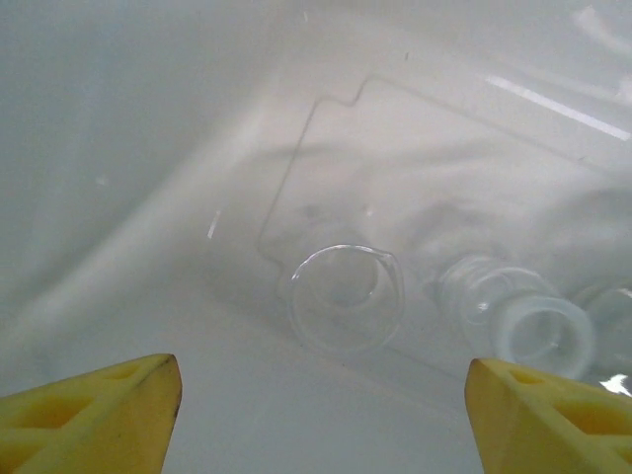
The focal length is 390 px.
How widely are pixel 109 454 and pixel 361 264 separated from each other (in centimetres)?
16.9

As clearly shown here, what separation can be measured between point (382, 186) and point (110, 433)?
0.177 meters

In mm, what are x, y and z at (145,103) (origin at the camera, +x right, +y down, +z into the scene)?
(-100, -78, 225)

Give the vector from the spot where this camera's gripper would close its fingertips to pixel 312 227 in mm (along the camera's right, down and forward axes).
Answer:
(-3, -39, 127)

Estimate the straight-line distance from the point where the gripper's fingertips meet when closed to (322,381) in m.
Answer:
0.147

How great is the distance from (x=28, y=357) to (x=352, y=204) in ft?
0.761

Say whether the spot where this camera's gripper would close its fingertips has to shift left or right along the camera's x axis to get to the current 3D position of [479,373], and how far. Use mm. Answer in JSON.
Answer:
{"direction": "right", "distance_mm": 35}

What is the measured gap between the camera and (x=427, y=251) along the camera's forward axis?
216 millimetres

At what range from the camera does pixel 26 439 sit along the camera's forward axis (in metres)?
0.057

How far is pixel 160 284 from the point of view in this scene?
23.4 centimetres

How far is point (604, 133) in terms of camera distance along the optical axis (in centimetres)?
20.3

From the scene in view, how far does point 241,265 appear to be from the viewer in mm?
227

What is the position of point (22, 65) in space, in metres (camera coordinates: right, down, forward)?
(-0.177, -0.103, 0.229)

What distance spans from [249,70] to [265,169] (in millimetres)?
57

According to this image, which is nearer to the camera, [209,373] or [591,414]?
[591,414]

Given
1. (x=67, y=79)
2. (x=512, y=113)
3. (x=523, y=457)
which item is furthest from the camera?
(x=67, y=79)

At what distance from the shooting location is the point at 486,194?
0.210 metres

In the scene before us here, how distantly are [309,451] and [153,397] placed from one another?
18.7 cm

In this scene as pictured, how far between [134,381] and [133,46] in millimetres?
215

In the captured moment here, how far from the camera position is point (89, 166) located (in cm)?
23.2

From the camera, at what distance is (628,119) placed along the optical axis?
20.2 cm

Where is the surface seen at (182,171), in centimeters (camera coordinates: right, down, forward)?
(-7.9, -3.8, 22.6)

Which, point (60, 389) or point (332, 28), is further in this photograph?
point (332, 28)

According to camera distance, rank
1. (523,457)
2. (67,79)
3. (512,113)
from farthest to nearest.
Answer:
(67,79)
(512,113)
(523,457)

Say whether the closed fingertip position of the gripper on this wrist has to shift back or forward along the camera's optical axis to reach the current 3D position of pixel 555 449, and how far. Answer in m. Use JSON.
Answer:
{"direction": "back", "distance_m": 0.034}

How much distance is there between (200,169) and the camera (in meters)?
0.223
